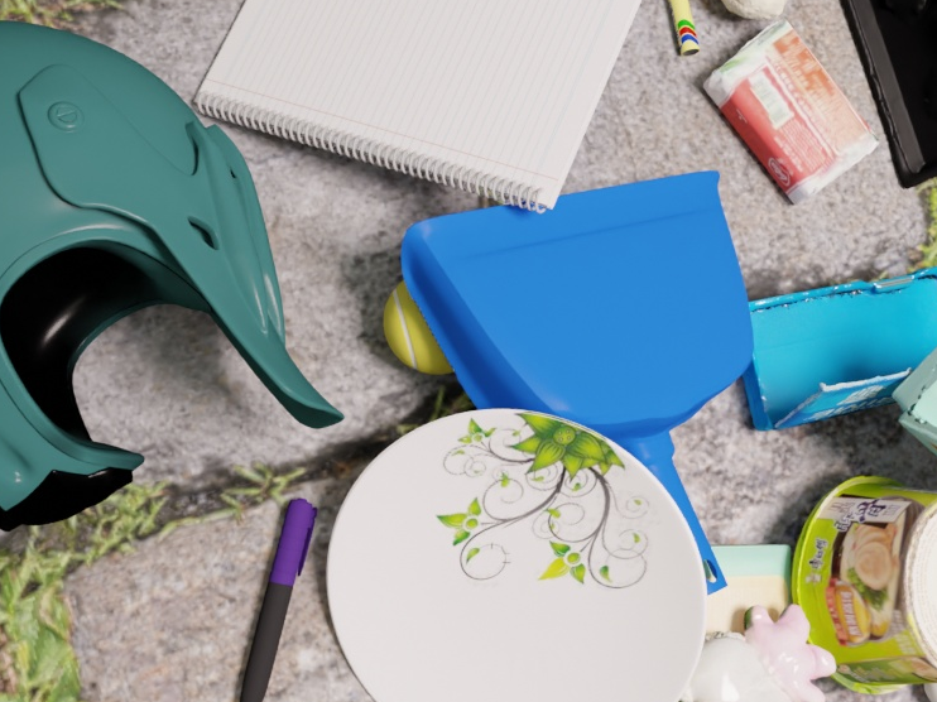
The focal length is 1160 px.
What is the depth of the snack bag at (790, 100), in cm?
82.9
